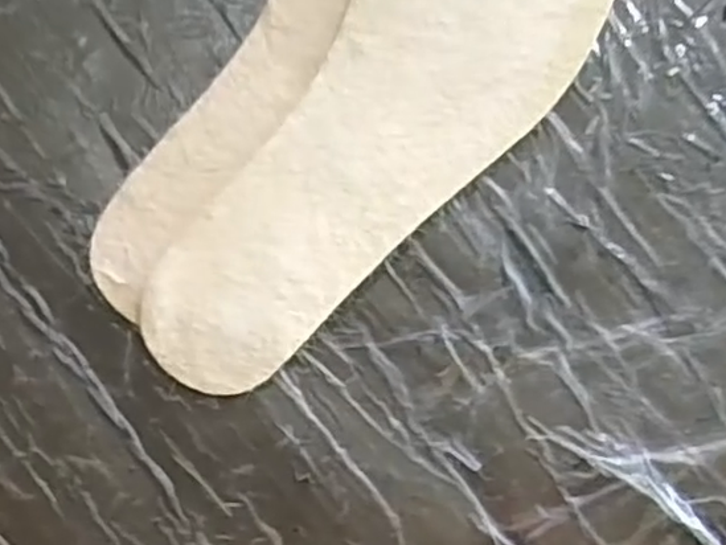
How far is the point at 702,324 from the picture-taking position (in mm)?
343

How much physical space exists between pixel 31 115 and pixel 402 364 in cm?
19.0

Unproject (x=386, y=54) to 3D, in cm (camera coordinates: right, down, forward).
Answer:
(0.9, -8.5, 34.4)

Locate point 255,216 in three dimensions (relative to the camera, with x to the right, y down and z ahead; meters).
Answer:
(-0.044, -0.021, 0.338)

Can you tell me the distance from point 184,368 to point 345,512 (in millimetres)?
90

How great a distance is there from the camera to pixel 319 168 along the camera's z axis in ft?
1.117

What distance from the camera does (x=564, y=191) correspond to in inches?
13.86

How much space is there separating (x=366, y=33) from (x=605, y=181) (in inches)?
4.51

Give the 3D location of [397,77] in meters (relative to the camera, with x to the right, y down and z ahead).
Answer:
(0.013, -0.076, 0.344)

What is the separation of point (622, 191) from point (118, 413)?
231 millimetres

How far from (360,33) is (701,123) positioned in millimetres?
144

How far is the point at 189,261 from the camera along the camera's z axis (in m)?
0.336

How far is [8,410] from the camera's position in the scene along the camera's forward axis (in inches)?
13.53

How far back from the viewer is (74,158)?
0.355 meters

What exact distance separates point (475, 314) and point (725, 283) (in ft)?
0.335

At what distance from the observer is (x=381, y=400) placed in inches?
13.54

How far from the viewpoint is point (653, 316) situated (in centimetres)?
34.3

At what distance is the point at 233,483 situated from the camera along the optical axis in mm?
340
